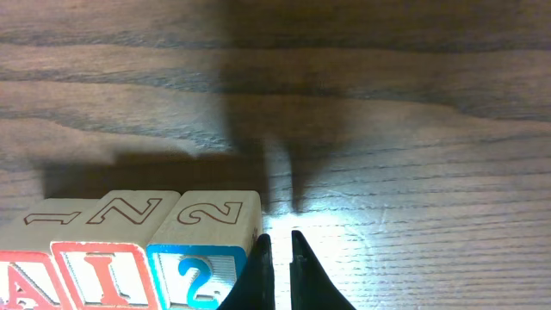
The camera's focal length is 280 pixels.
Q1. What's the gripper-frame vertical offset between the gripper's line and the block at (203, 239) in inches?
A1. Up by 0.6 in.

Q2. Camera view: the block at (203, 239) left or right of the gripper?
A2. Left.

